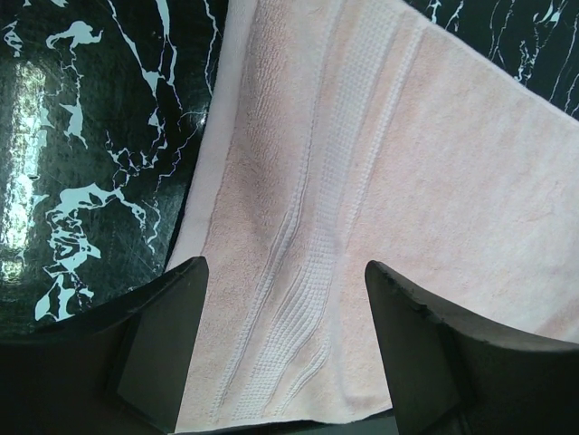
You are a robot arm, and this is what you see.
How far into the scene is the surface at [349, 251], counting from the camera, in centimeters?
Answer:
27.4 centimeters.
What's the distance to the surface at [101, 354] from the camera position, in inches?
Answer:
2.6 inches.
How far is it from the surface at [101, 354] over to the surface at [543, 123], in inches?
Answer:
15.1 inches.
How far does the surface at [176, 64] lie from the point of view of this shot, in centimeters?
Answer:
18.0 centimeters.
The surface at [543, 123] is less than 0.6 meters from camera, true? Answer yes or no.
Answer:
Yes.
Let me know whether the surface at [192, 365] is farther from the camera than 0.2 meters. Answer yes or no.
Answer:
Yes.
